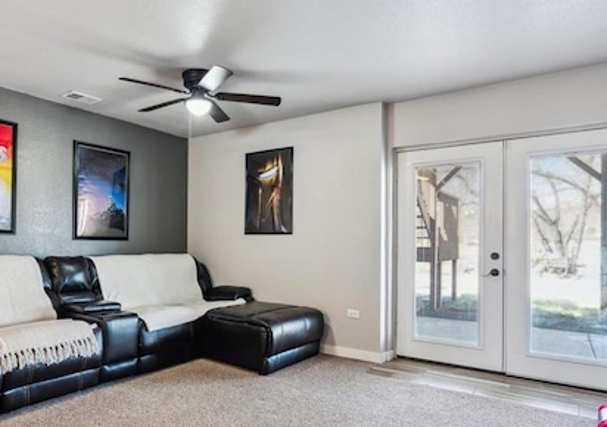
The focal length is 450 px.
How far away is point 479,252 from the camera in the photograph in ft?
14.3

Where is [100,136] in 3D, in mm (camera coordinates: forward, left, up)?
(4820, 2265, 858)

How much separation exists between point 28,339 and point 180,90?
2.26 meters

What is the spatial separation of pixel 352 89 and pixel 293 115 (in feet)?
3.23

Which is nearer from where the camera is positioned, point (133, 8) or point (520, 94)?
point (133, 8)

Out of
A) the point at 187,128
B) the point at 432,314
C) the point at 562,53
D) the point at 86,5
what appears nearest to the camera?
the point at 86,5

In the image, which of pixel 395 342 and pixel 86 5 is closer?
pixel 86 5

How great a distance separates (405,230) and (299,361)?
170 cm

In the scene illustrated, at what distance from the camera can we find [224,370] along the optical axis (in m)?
3.92

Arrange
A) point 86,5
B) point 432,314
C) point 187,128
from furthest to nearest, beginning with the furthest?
point 187,128 > point 432,314 > point 86,5

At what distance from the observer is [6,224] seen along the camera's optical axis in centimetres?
381

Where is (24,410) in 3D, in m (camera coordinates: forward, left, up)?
(2.72, 1.91, -1.35)

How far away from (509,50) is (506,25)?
0.44 metres

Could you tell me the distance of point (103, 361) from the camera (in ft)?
10.8

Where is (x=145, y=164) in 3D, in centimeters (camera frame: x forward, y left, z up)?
(535, 195, 60)

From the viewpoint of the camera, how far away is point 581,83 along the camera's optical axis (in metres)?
4.00

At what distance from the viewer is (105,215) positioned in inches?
189

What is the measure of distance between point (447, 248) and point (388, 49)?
199cm

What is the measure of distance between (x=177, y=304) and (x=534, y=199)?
357 centimetres

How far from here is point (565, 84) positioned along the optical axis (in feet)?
13.3

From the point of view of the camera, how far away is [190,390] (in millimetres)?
3307

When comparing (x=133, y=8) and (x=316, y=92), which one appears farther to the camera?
(x=316, y=92)

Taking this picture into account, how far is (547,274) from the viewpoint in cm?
407
